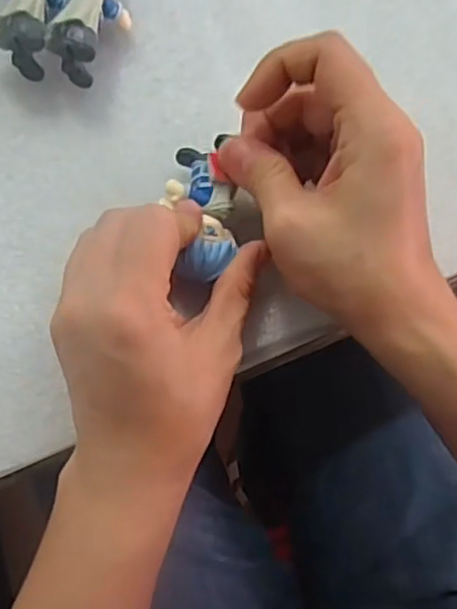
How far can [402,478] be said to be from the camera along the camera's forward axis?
17.07 inches

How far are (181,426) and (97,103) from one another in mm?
170

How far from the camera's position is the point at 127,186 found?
0.312 metres

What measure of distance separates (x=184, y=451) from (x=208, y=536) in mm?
226

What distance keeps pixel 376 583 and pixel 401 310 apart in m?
0.281

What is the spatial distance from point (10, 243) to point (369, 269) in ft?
0.527

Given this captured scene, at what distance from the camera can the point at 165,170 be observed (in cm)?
31.5

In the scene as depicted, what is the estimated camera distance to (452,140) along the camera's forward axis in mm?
323

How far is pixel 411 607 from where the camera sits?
1.380 ft

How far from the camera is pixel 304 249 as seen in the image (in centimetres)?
24.6

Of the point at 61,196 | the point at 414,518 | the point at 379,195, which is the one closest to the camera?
the point at 379,195

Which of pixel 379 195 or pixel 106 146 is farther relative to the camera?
pixel 106 146

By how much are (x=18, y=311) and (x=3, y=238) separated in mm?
35

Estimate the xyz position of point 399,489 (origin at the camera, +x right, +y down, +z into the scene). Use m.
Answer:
(0.118, 0.129, 0.433)

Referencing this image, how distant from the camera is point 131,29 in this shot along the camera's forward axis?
1.082 feet

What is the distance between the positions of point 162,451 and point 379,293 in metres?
0.098

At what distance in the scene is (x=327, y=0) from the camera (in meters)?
0.347

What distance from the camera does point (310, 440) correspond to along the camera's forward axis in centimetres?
47.5

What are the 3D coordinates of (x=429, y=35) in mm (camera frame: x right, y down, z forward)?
(98, -128, 341)

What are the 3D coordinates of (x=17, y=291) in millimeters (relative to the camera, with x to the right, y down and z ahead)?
(-93, -4, 291)

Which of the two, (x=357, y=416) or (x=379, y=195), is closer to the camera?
(x=379, y=195)

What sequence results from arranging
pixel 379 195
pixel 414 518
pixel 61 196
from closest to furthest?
pixel 379 195 < pixel 61 196 < pixel 414 518
